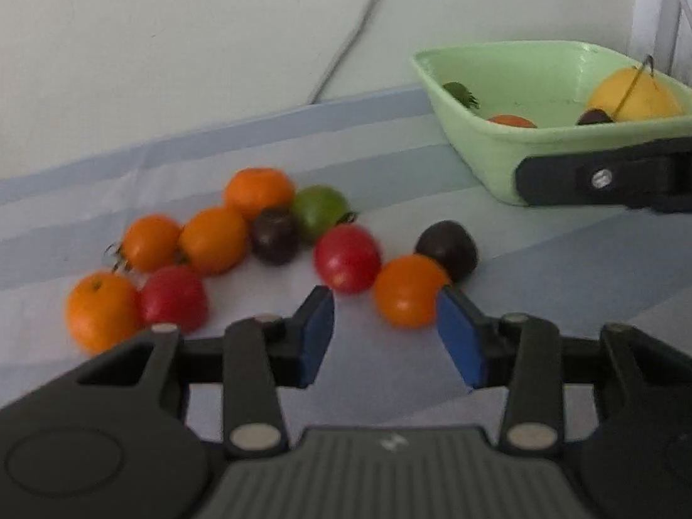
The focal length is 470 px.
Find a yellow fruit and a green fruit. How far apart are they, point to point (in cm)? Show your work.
Yellow fruit: at (652, 100), depth ≈ 23.6 cm
Green fruit: at (320, 208), depth ≈ 21.5 cm
Difference across the image ≈ 19.0 cm
Depth difference = 23.6 − 21.5 = 2.1 cm
Total distance = √(difference across the image² + depth difference²) = √(19.0² + 2.1²) = 19.1 cm
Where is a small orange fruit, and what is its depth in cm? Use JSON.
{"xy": [100, 313], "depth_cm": 15.3}
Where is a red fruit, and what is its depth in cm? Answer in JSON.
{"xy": [174, 296], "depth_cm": 16.5}
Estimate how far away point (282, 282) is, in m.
0.20
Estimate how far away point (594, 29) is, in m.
0.51
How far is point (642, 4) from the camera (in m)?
0.50
